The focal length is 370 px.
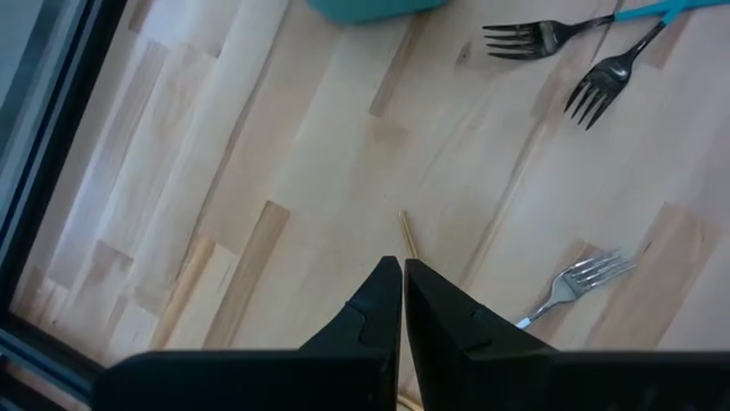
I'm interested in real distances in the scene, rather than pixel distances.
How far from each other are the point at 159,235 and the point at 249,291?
9.3cm

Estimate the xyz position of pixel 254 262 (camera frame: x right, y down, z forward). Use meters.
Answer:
(-0.093, 0.043, 0.302)

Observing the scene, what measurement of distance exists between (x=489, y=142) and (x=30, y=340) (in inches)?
16.73

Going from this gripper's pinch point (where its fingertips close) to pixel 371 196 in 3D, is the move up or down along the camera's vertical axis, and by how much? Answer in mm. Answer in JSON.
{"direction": "up", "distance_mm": 29}

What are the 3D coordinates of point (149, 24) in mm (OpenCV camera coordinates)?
(-183, -155, 307)

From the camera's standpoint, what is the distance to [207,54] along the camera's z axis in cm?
30.1

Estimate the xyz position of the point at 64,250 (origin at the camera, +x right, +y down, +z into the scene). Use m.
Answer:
(-0.273, 0.037, 0.328)

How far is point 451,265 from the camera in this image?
279 mm

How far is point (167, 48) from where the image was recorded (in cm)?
30.6

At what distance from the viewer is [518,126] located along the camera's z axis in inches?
10.56

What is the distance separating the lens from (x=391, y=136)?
282 mm

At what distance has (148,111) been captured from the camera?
31.1cm

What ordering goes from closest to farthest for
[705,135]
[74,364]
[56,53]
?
1. [705,135]
2. [56,53]
3. [74,364]

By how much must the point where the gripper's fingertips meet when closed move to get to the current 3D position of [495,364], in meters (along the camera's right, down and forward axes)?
(0.007, 0.001, -0.061)

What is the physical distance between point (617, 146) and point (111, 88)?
1.332 feet

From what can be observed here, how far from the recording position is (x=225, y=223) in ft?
1.000

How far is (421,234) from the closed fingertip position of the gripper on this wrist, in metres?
0.175

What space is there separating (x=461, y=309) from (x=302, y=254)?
23.5 centimetres

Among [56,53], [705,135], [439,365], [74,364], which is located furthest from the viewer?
[74,364]

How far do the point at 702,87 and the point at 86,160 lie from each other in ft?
1.585

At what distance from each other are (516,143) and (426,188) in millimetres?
73

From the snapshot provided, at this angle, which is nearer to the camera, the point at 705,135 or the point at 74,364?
the point at 705,135

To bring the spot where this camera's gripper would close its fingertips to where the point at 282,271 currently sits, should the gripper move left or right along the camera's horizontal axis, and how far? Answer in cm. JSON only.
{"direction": "left", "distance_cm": 7.9}

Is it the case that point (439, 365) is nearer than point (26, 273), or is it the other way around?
point (439, 365)

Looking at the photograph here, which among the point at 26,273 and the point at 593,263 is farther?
the point at 26,273

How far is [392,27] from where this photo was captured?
0.279 metres

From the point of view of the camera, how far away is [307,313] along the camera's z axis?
0.976ft
